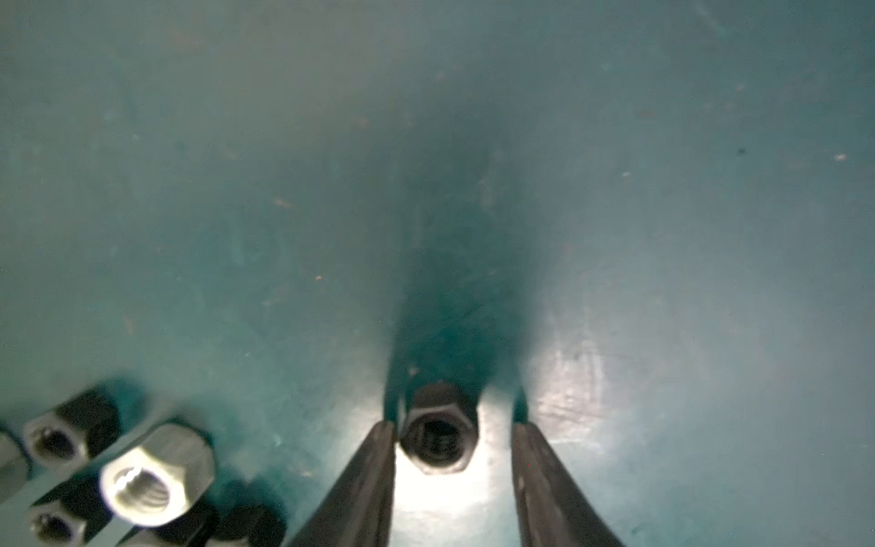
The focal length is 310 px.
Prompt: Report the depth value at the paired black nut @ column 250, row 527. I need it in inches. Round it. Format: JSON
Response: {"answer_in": 4}

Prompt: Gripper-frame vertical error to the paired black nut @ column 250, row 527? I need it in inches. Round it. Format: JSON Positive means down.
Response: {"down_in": 1}

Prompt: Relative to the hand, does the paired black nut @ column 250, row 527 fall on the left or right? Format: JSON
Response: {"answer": "left"}

